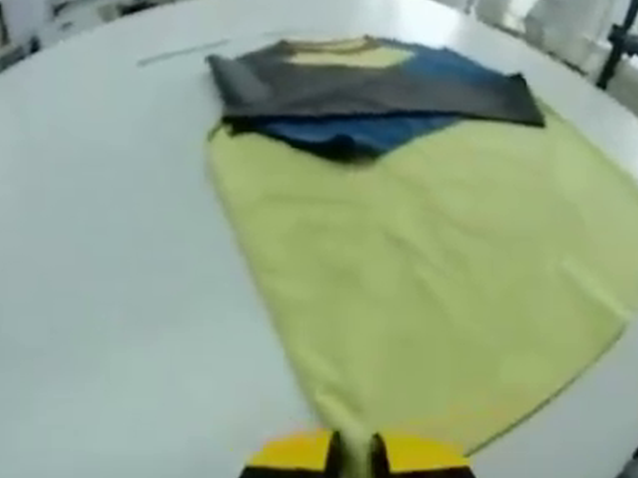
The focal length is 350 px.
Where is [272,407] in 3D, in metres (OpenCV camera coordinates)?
(-0.019, 0.062, 0.121)

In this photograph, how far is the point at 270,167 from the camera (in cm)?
21.7

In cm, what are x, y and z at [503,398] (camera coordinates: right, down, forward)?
(7.6, 6.5, 12.1)

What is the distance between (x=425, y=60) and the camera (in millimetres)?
376

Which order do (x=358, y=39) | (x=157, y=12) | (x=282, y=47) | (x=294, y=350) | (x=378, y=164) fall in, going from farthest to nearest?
(x=157, y=12) → (x=358, y=39) → (x=282, y=47) → (x=378, y=164) → (x=294, y=350)

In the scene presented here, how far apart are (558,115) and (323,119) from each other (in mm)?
268

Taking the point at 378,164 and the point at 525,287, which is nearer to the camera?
the point at 525,287

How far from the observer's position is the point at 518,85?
323 mm

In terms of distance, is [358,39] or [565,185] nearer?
[565,185]

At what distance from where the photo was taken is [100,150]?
0.243 meters

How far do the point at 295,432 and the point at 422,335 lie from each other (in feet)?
0.218

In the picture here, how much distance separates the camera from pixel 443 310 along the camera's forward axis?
0.150m

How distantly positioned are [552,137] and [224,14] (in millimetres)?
605

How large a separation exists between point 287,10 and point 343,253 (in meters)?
0.596

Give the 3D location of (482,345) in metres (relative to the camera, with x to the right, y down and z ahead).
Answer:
(0.071, 0.045, 0.138)

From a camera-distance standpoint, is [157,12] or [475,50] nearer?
[475,50]

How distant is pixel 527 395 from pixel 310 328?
0.324ft

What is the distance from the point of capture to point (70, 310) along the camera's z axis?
14.6 cm

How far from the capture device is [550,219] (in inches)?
7.76

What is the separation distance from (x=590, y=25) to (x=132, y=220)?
16.456ft

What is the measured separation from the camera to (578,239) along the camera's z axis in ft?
0.611

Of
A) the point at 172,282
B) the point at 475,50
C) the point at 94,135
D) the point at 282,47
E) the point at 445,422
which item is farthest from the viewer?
the point at 475,50

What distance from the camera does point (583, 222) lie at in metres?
0.197
